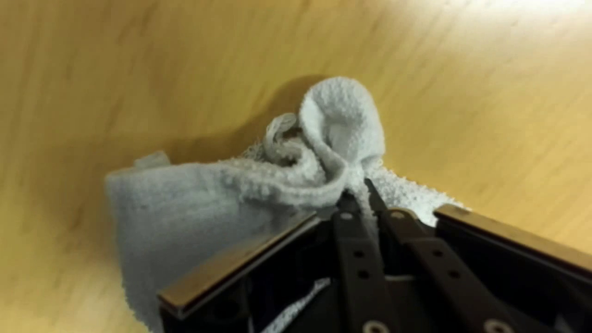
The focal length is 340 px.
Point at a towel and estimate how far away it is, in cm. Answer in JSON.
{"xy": [190, 207], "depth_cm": 15.1}
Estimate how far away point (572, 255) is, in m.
0.094
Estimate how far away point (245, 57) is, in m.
0.152
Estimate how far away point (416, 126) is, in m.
0.163
